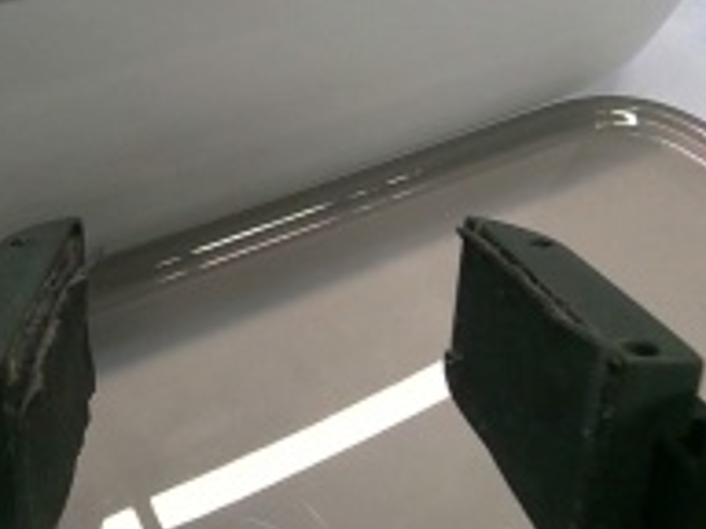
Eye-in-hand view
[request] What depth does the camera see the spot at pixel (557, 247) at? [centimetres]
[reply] 9.1 centimeters
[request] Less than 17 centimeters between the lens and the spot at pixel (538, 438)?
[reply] yes
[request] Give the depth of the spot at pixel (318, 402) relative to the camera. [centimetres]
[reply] 15.6 centimeters
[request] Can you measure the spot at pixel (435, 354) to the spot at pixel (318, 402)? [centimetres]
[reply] 2.7 centimeters
